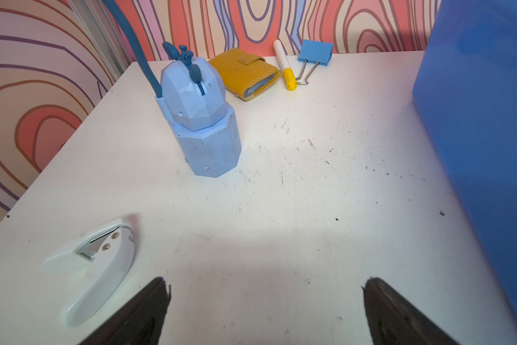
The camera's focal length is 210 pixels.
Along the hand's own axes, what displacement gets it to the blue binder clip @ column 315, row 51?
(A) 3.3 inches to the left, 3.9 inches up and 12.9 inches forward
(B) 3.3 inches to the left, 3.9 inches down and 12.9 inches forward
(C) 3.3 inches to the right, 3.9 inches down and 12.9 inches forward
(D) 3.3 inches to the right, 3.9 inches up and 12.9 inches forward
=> D
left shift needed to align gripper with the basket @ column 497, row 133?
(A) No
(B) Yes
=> A
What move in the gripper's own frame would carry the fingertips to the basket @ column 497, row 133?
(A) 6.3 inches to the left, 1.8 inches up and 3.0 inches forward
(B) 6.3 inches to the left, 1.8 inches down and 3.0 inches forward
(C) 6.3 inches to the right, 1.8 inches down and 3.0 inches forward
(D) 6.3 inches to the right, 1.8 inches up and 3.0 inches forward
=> D
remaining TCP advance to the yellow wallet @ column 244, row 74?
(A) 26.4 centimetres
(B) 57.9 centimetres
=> A
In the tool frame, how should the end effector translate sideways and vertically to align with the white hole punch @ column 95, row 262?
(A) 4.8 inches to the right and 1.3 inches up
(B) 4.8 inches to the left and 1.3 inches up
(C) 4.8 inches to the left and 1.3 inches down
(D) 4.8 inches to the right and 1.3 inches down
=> C
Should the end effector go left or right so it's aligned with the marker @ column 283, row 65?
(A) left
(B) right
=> B
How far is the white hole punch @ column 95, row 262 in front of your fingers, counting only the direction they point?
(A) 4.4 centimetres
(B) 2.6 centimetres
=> A
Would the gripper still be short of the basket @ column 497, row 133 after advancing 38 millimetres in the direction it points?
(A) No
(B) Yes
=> B
